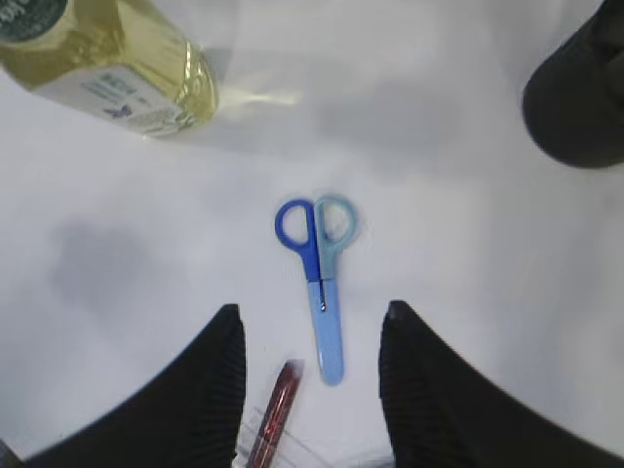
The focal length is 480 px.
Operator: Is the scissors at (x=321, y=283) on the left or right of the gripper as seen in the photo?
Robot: right
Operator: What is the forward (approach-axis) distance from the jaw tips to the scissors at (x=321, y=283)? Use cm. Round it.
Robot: roughly 16 cm
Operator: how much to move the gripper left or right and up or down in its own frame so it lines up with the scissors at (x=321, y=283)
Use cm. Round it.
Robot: right 1 cm, then down 9 cm
